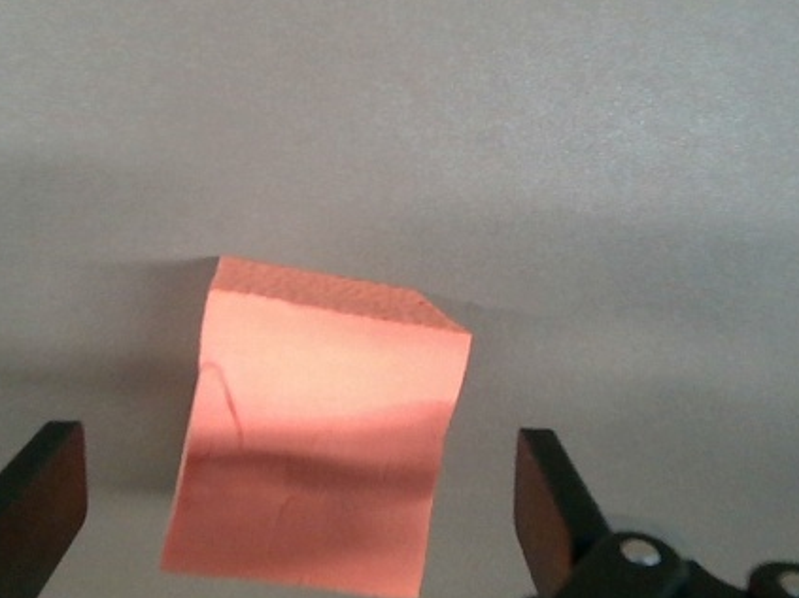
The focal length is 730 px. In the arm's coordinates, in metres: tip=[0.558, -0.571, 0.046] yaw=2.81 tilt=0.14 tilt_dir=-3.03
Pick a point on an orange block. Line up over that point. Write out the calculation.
Orange block: pixel (314, 461)
Where the gripper would land: (301, 469)
Error right in the image ≈ 0.002 m
Error up in the image ≈ 0.005 m
Image right, in the arm's axes = (cos(yaw), sin(yaw)) = (cos(2.81), sin(2.81)) = (-0.946, 0.326)
Image up, in the arm's axes = (-sin(yaw), cos(yaw)) = (-0.326, -0.946)
Move = error right × image right + error up × image up = 0.002 × (-0.946, 0.326) + 0.005 × (-0.326, -0.946) = (-0.004, -0.004) m
Target = tip + move = (0.558, -0.571) + (-0.004, -0.004) = (0.554, -0.575) m
Length of the move = √((-0.004)² + (-0.004)²) = 0.006 m
Lined up already (within 0.02 m)? 0.006 < 0.02, so yes
